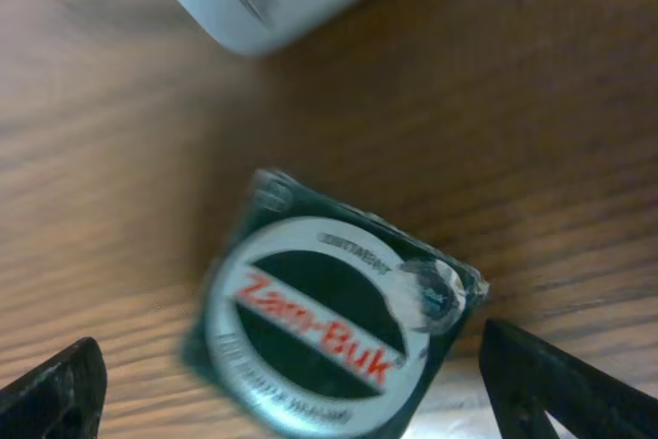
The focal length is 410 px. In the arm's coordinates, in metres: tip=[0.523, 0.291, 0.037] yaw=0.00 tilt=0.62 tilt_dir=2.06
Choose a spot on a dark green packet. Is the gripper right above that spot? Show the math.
Dark green packet: pixel (339, 305)
Spot straight below the gripper: (296, 356)
Error right in the picture ≈ 0.012 m
Error up in the picture ≈ 0.013 m
Picture right, in the arm's axes = (cos(yaw), sin(yaw)) = (cos(0.00), sin(0.00)) = (1.000, 0.000)
Picture up, in the arm's axes = (-sin(yaw), cos(yaw)) = (0.000, 1.000)
Move = error right × picture right + error up × picture up = 0.012 × (1.000, 0.000) + 0.013 × (0.000, 1.000) = (0.012, 0.013) m
Goal = tip + move = (0.523, 0.291) + (0.012, 0.013) = (0.535, 0.304) m
Length of the move = √(0.012² + 0.013²) = 0.018 m
Lined up (within 0.02 m)? 0.018 < 0.02, so yes
